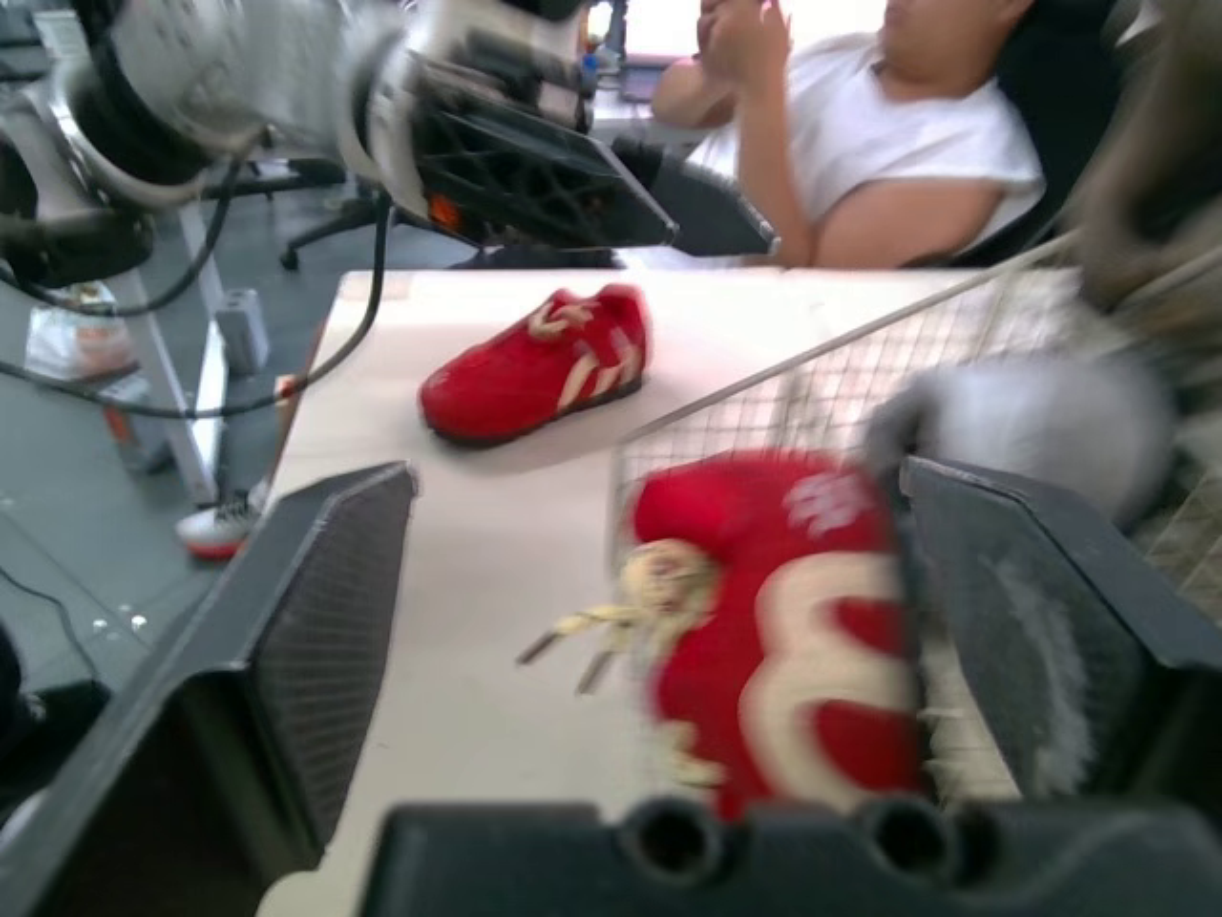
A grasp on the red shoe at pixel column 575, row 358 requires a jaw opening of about 0.07 m.
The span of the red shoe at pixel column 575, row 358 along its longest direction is 0.16 m.
